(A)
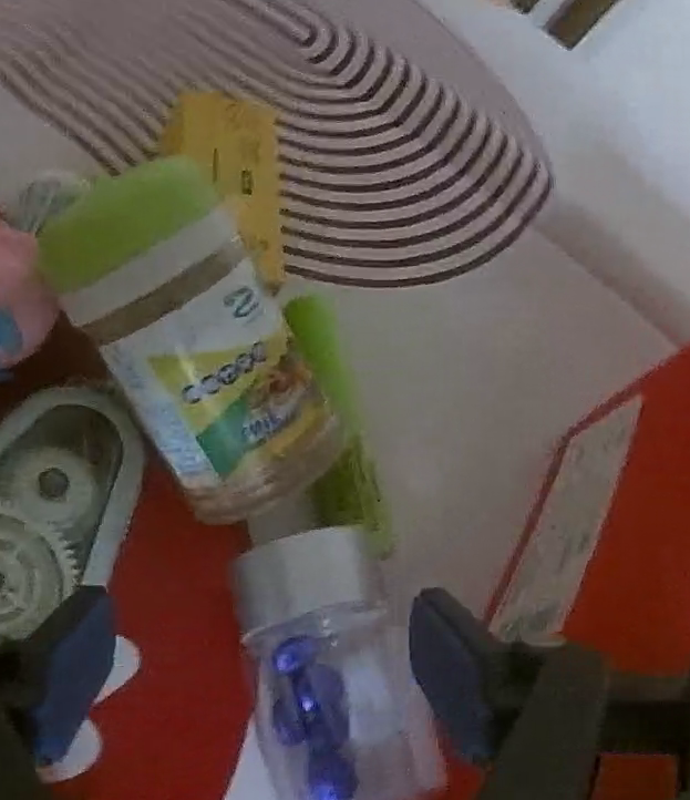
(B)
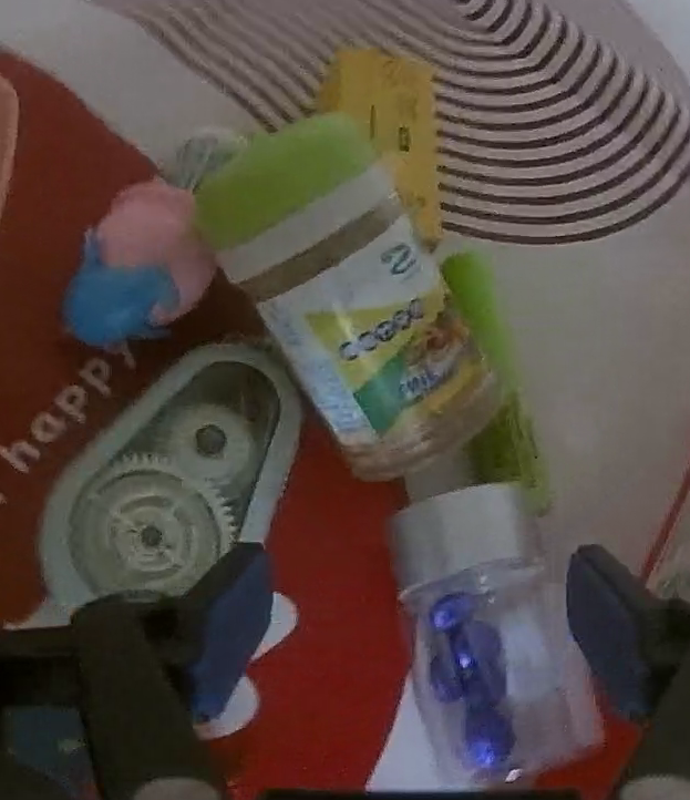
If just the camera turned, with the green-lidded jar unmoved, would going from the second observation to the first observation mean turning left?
No.
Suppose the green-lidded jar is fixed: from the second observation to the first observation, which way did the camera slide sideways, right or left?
Right.
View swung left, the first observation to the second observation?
Yes.
